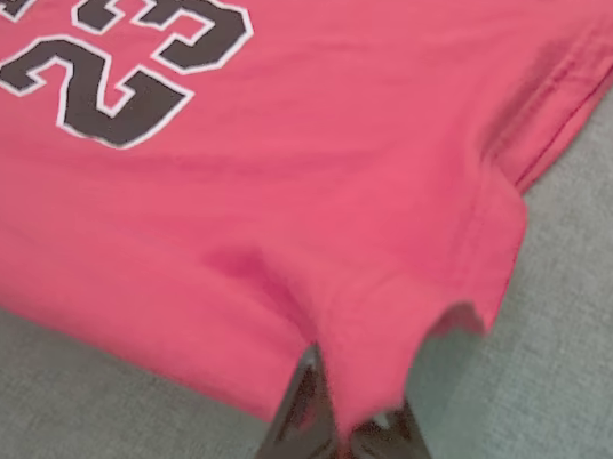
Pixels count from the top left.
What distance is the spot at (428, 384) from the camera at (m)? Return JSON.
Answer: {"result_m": 0.166}
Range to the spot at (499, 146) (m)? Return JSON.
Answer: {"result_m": 0.204}
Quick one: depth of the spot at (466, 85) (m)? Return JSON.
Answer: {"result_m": 0.221}
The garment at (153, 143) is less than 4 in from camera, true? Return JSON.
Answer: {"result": false}
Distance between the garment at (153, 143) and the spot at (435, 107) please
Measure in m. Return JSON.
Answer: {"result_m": 0.105}
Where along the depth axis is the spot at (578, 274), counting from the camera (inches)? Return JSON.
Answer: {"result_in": 7.1}
